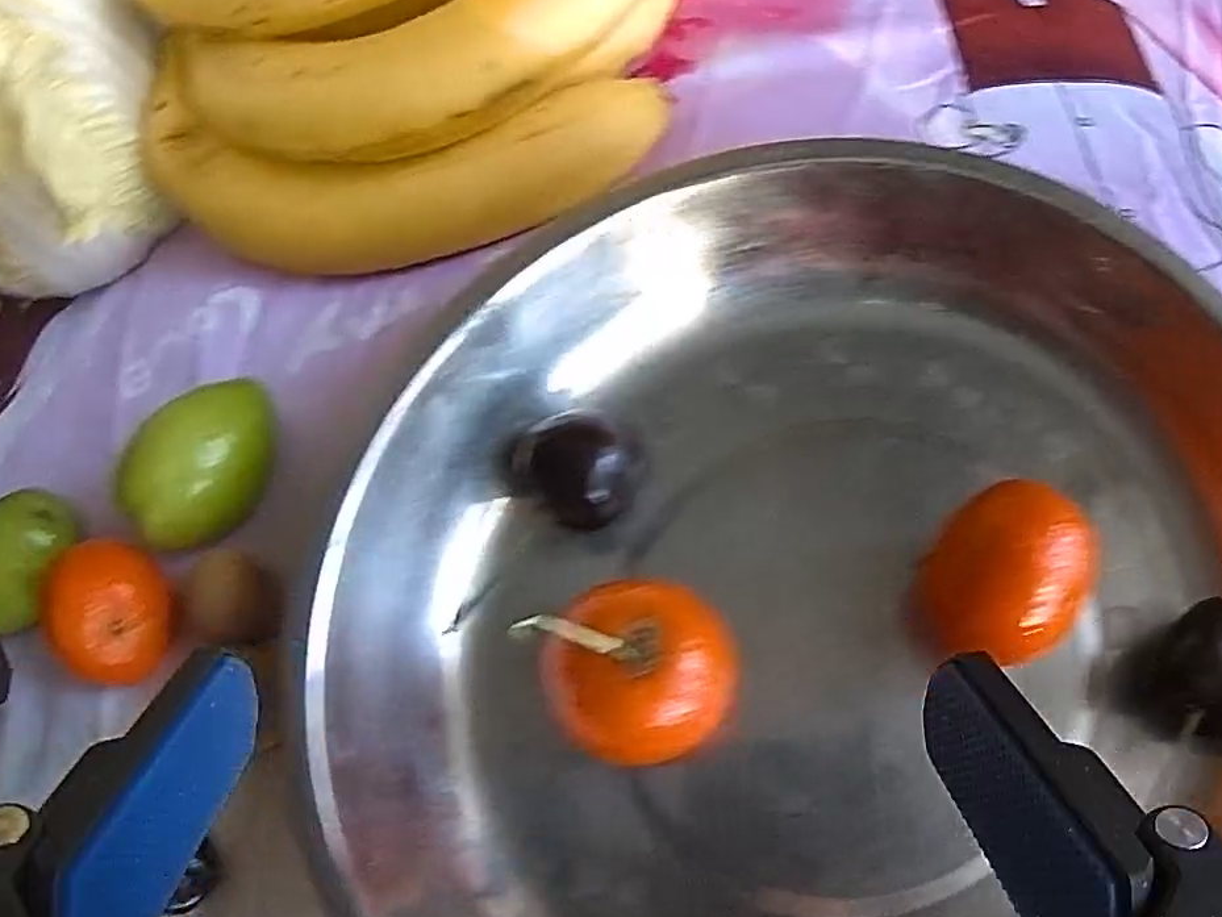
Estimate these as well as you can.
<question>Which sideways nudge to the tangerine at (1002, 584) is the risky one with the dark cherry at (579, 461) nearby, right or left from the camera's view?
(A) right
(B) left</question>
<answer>B</answer>
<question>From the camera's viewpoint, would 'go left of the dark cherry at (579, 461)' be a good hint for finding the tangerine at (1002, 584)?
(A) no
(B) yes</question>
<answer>A</answer>
